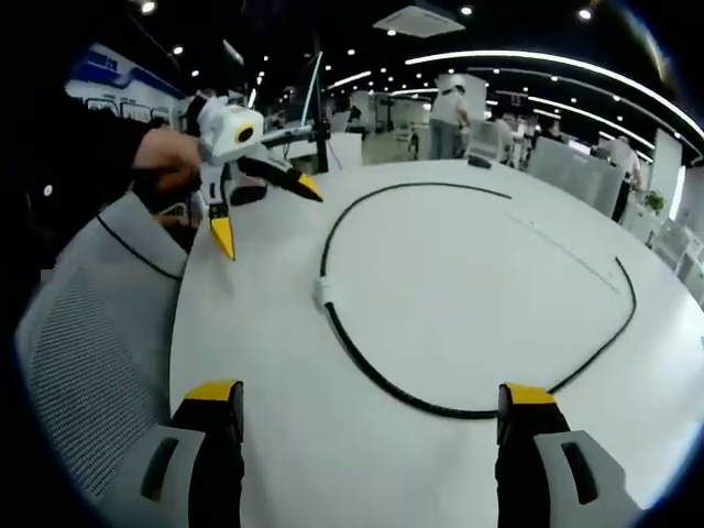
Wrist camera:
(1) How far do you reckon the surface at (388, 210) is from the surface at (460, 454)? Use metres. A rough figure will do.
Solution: ~0.35 m
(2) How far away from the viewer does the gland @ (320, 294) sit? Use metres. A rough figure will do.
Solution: ~0.22 m
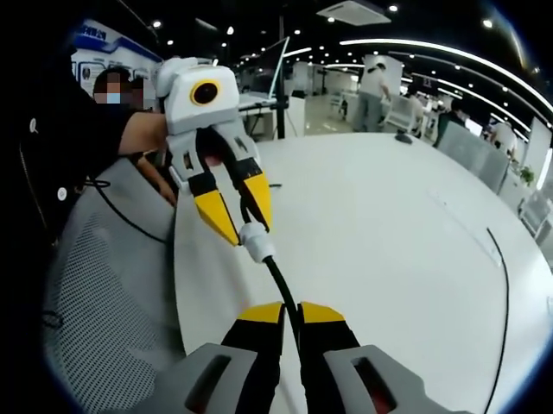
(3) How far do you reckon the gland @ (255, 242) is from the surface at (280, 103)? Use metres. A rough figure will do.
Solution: ~0.71 m
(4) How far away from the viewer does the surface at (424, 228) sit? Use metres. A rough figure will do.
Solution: ~0.28 m
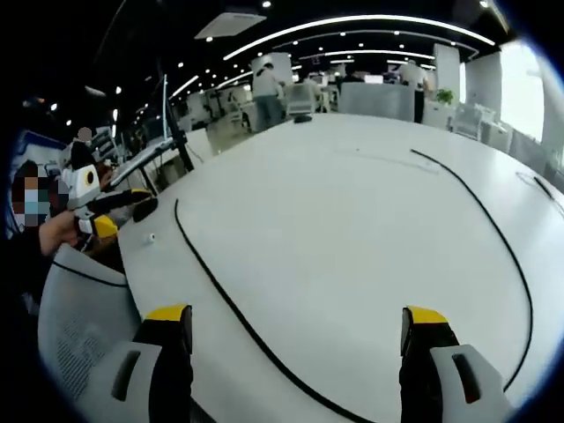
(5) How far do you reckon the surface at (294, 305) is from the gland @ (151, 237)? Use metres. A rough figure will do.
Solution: ~0.34 m
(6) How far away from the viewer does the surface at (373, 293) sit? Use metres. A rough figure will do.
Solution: ~0.17 m
